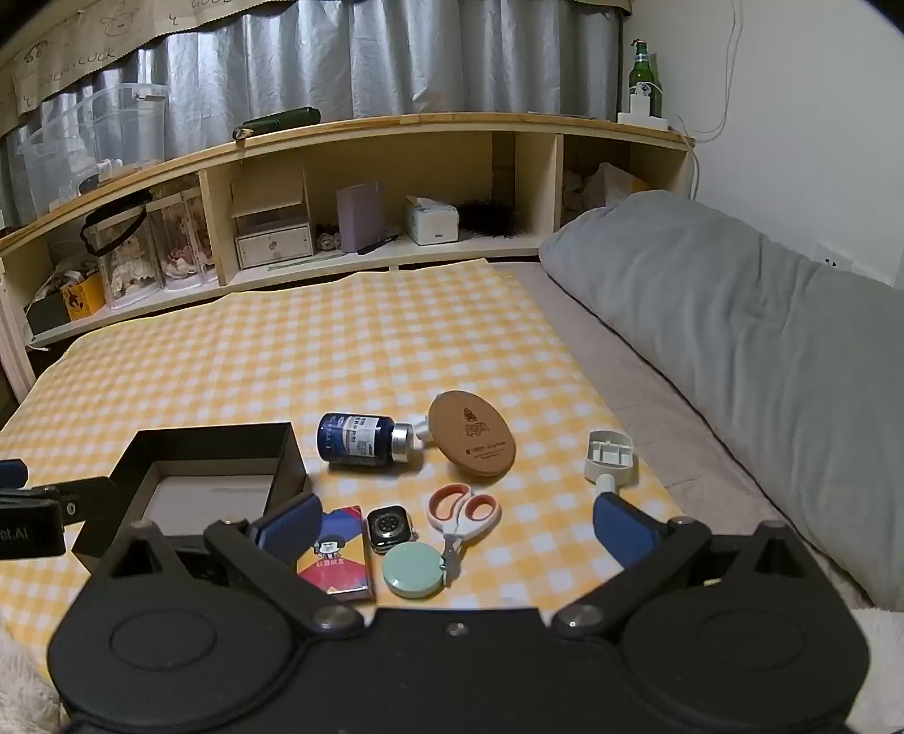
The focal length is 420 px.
[request] Imagine showing someone this image flipped left-to-right; which object would they see farther right, the green bottle near (642, 74) or the smartwatch near (389, 527)?
[reply] the smartwatch
[request] If the camera rolled a half turn around its lens axis, which side of the image would the grey pillow near (735, 317) be on, left or right?
[reply] left
[request] With focus locked on the green bottle near (642, 74), does the smartwatch near (389, 527) sit behind the focus or in front of the focus?
[reply] in front of the focus
